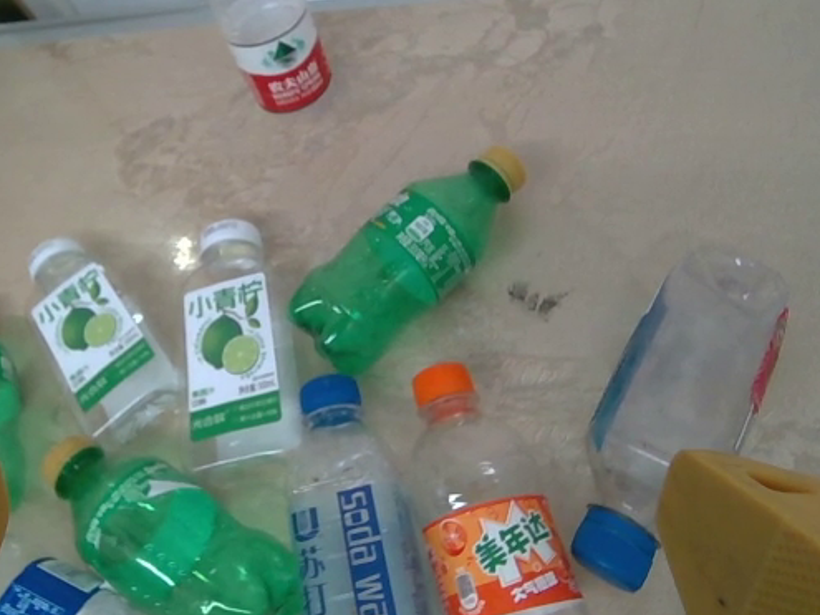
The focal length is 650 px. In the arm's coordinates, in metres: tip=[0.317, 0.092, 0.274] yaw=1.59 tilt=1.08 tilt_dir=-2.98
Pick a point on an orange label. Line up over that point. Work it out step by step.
Orange label: pixel (496, 556)
Going straight down, the gripper lands at: (468, 612)
Gap right in the picture ≈ 0.014 m
Gap up in the picture ≈ 0.019 m
Picture right, in the arm's axes = (cos(yaw), sin(yaw)) = (cos(1.59), sin(1.59)) = (-0.019, 1.000)
Picture up, in the arm's axes = (-sin(yaw), cos(yaw)) = (-1.000, -0.019)
Move = gap right × picture right + gap up × picture up = 0.014 × (-0.019, 1.000) + 0.019 × (-1.000, -0.019) = (-0.019, 0.014) m
New position = tip + move = (0.317, 0.092) + (-0.019, 0.014) = (0.298, 0.106) m
Distance to move = √((-0.019)² + 0.014²) = 0.024 m
Lined up before the move (within 0.02 m)? 0.024 ≥ 0.02, so no
